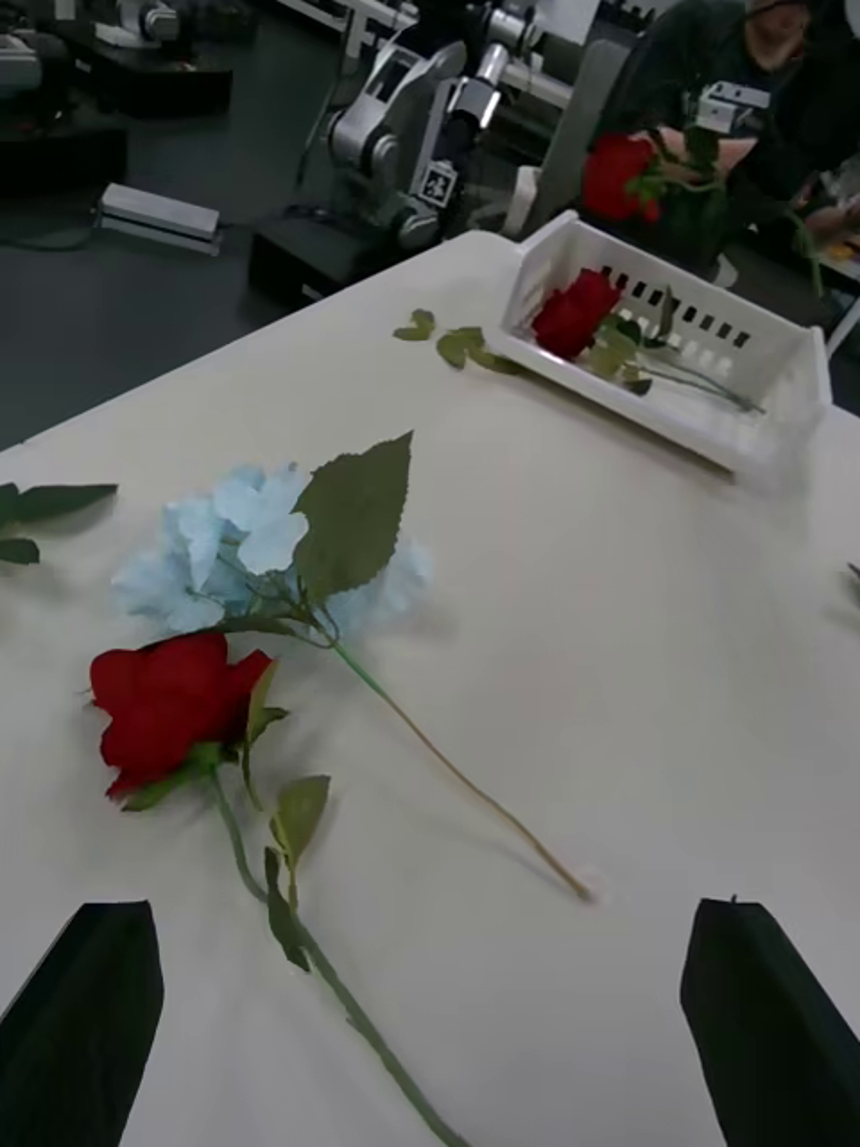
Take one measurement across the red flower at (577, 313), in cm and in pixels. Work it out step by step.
Actual span ≈ 6.6 cm
Endpoints: (551, 296), (597, 327)
Apparent span = √((597 - 551)² + (327 - 296)²) = 55 px
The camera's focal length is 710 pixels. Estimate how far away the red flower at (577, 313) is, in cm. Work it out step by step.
Distance from the camera = focal length × actual span / apparent span = 710 × 6.6 / 55 = 85.2 cm
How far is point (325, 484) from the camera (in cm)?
37.8
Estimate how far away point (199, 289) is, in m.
2.237
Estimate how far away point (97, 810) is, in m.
0.339
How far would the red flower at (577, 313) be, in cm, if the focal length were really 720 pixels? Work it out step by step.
Distance from the camera = focal length × actual span / apparent span = 720 × 6.6 / 55 = 86.4 cm
